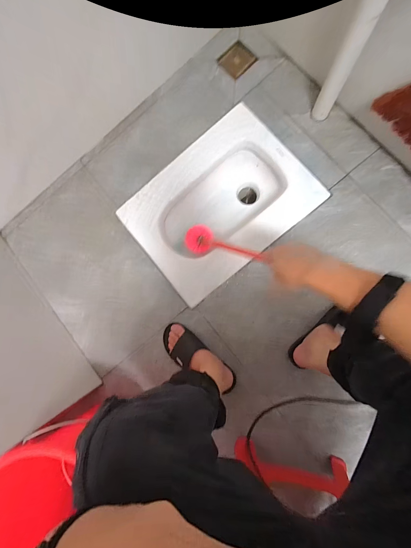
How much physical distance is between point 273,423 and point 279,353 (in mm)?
206

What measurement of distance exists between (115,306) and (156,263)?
7.54 inches

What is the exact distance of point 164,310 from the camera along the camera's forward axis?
0.742m

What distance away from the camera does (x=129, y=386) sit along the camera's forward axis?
713mm

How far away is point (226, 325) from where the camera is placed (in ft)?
2.317

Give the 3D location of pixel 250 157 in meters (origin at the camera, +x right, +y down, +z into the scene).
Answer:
(0.151, -0.394, 0.802)

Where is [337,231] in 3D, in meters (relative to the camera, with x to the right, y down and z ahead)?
(0.389, -0.125, 0.700)

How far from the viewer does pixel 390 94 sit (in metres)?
0.550

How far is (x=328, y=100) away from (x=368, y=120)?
135 millimetres

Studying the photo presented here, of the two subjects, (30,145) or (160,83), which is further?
(160,83)

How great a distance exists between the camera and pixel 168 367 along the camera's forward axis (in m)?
0.718

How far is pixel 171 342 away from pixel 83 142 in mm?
700

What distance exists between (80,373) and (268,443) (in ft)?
1.868

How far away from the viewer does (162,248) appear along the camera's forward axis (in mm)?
749

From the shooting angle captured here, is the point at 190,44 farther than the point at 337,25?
Yes

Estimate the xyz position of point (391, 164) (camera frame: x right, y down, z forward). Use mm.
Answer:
(523, -308, 668)

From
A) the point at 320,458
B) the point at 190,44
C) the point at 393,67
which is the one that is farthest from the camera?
the point at 190,44

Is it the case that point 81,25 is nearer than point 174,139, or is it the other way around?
point 81,25

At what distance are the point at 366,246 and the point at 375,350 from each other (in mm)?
449

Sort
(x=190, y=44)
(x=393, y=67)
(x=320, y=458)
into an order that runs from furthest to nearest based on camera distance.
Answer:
(x=190, y=44), (x=320, y=458), (x=393, y=67)

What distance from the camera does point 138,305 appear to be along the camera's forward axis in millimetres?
747

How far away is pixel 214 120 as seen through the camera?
778 mm

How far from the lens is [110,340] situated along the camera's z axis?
747 millimetres
